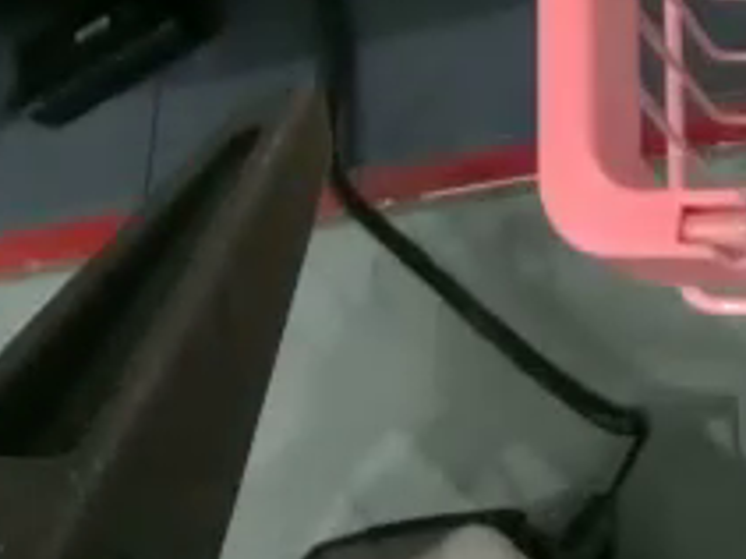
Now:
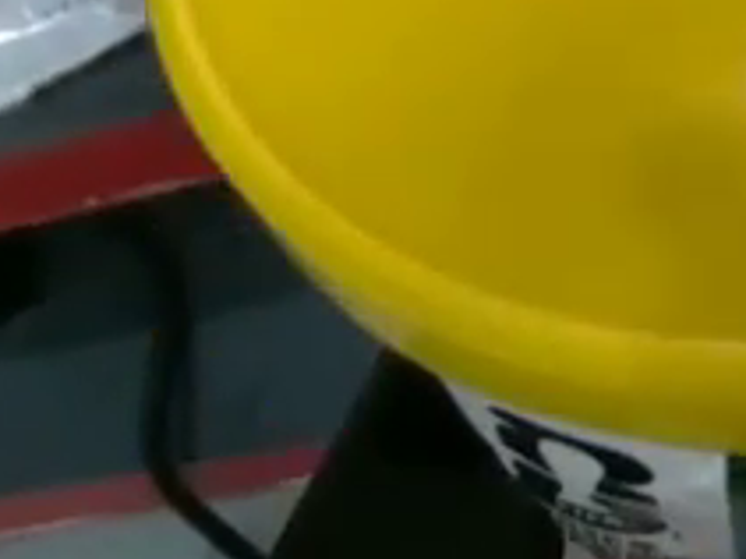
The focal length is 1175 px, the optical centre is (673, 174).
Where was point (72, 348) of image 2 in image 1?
[251, 70]
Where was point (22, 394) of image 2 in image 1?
[211, 111]
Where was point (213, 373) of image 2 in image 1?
[376, 89]
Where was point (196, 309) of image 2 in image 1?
[358, 33]
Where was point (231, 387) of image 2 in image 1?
[392, 101]
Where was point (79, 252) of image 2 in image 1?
out of view
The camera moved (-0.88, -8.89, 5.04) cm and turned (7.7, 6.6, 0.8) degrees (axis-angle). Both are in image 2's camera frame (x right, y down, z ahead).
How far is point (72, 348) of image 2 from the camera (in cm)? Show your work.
Match in image 1: (251, 70)
Lens distortion: small
With the camera's turn undone = (251, 70) rotated by (-7.7, -6.6, -0.8) degrees = (92, 234)
Parallax in y = 234 − 348 = -114 px
Pixels from centre = 234 − 174 = 60 px
Depth = (focal length × move down − pixels from centre × move ahead) / parallax = (1175 × (-8.89) − 60 × 5.04) / (-114) = (-10445.75 − 302.4) / (-114) = -10748.15 / (-114) = 94.3 cm
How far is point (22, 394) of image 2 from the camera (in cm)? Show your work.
Match in image 1: (211, 111)
Lens distortion: small
With the camera's turn undone = (211, 111) rotated by (-7.7, -6.6, -0.8) degrees = (45, 278)
Parallax in y = 278 − 394 = -116 px
Pixels from centre = 278 − 174 = 104 px
Depth = (focal length × move down − pixels from centre × move ahead) / parallax = (1175 × (-8.89) − 104 × 5.04) / (-116) = (-10445.75 − 524.16) / (-116) = -10969.91 / (-116) = 94.6 cm
